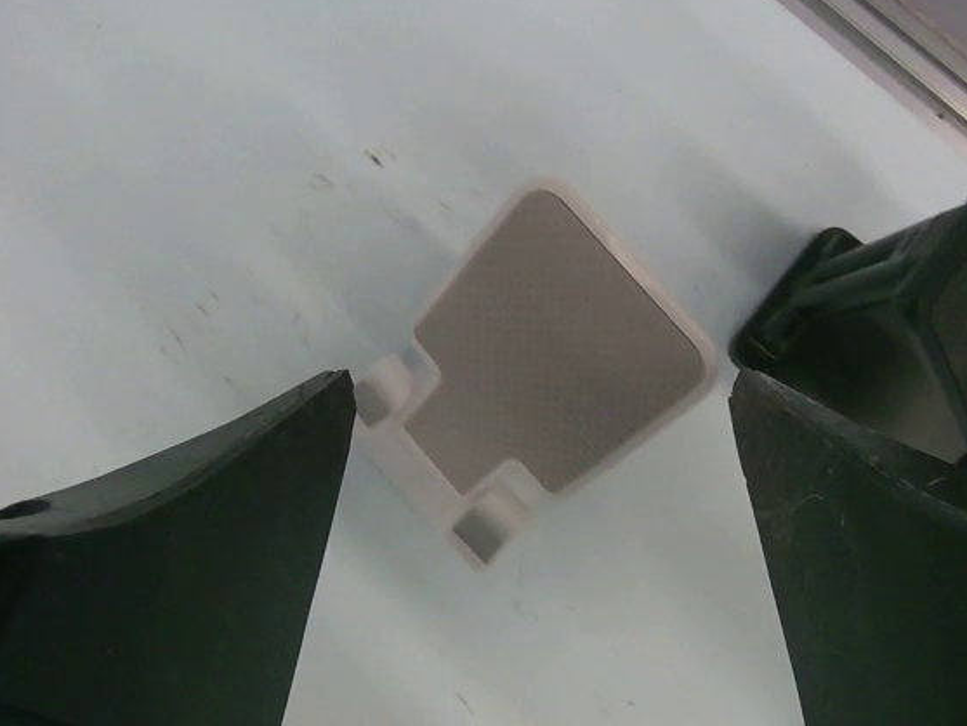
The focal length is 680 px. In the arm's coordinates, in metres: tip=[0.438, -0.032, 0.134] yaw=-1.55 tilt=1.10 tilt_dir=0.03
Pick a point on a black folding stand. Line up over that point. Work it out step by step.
Black folding stand: at (955, 301)
Spot straight below the gripper: (544, 397)
Gap right in the picture ≈ 0.095 m
Gap up in the picture ≈ 0.019 m
Picture right, in the arm's axes = (cos(yaw), sin(yaw)) = (cos(-1.55), sin(-1.55)) = (0.021, -1.000)
Picture up, in the arm's axes = (-sin(yaw), cos(yaw)) = (1.000, 0.021)
Move = gap right × picture right + gap up × picture up = 0.095 × (0.021, -1.000) + 0.019 × (1.000, 0.021) = (0.021, -0.095) m
New position = tip + move = (0.438, -0.032) + (0.021, -0.095) = (0.459, -0.127) m
Distance to move = √(0.021² + (-0.095)²) = 0.097 m
Already lined up (within 0.02 m)? 0.097 ≥ 0.02, so no
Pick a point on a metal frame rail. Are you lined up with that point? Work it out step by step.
Metal frame rail: at (868, 23)
Spot straight below the gripper: (544, 397)
Gap right in the picture ≈ 0.148 m
Gap up in the picture ≈ 0.181 m
Picture right, in the arm's axes = (cos(yaw), sin(yaw)) = (cos(-1.55), sin(-1.55)) = (0.021, -1.000)
Picture up, in the arm's axes = (-sin(yaw), cos(yaw)) = (1.000, 0.021)
Move = gap right × picture right + gap up × picture up = 0.148 × (0.021, -1.000) + 0.181 × (1.000, 0.021) = (0.184, -0.144) m
New position = tip + move = (0.438, -0.032) + (0.184, -0.144) = (0.622, -0.176) m
Distance to move = √(0.184² + (-0.144)²) = 0.234 m
Lined up (within 0.02 m)? 0.234 ≥ 0.02, so no
